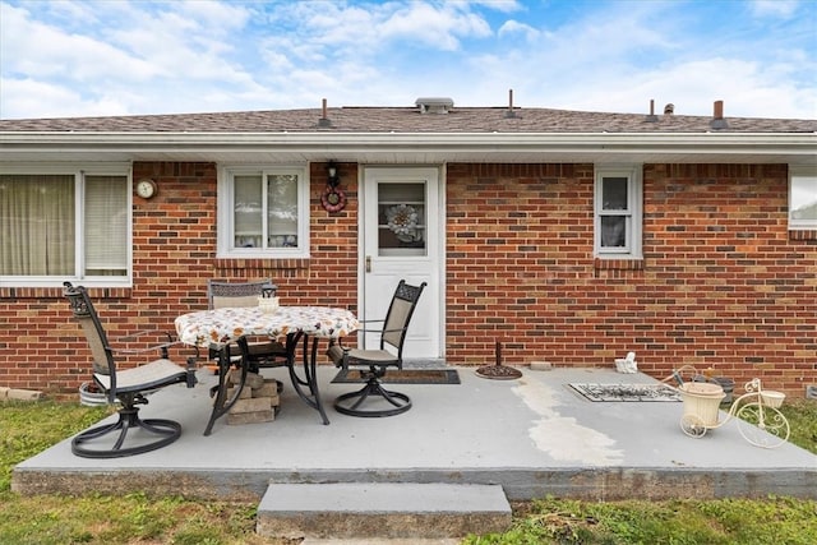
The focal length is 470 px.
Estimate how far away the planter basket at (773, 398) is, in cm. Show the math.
Edges: (761, 396), (786, 396)
Physical size: about 19.4 cm
Apparent size = 786 - 761 = 25 px
Distance from the camera = focal length * physical size / apparent size = 470 * 19.4 / 25 = 364.7 cm
